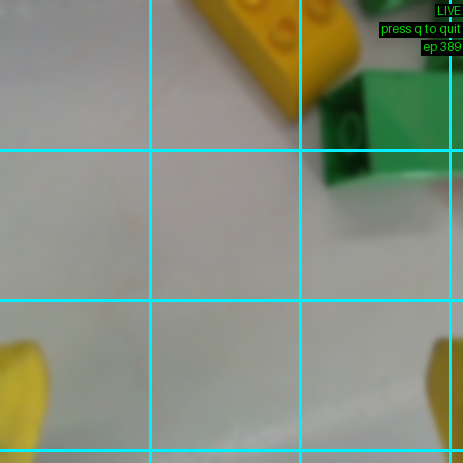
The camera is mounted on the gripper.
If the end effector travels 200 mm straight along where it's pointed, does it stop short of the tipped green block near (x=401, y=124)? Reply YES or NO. NO
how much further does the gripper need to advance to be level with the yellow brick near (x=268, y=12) ~88 mm
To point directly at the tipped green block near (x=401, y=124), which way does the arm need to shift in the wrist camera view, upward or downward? up
